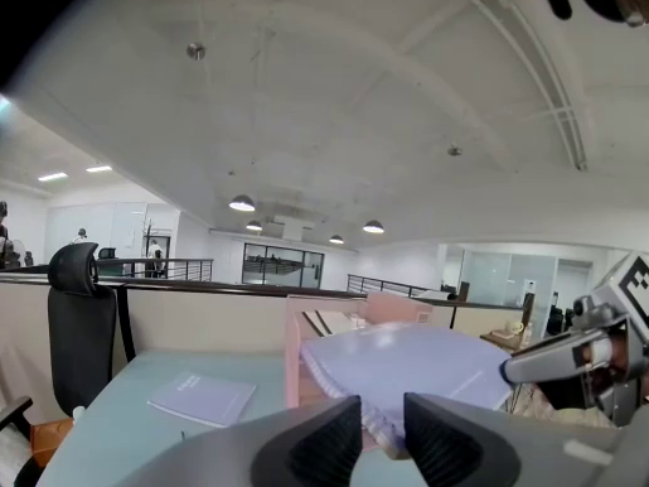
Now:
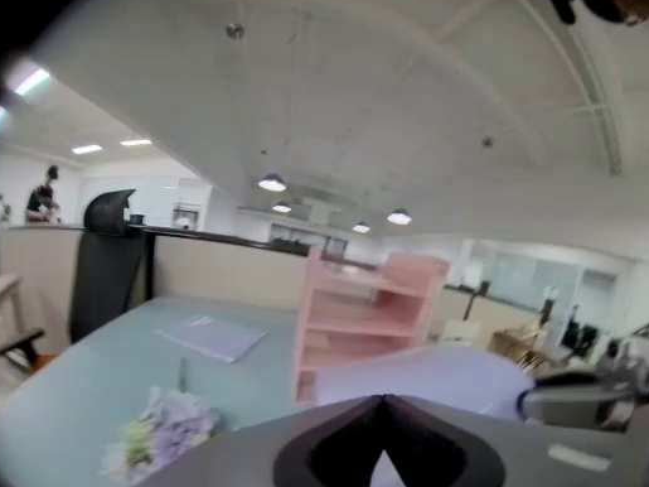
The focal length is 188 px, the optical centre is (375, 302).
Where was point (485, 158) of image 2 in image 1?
[453, 165]
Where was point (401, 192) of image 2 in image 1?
[373, 204]
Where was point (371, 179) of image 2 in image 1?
[342, 192]
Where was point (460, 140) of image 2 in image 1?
[427, 148]
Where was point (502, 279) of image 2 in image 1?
[480, 277]
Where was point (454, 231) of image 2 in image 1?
[428, 237]
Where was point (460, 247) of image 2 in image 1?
[436, 251]
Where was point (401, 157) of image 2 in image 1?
[370, 168]
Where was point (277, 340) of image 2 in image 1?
[269, 393]
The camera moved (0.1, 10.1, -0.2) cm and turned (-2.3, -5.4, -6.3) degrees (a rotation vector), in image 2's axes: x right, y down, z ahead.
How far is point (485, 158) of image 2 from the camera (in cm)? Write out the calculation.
In image 1: (453, 165)
Lens distortion: too large to triangulate
Depth ≈ 269.5 cm
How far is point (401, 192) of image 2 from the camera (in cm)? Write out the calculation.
In image 1: (373, 204)
Lens distortion: too large to triangulate
Depth ≈ 475.8 cm
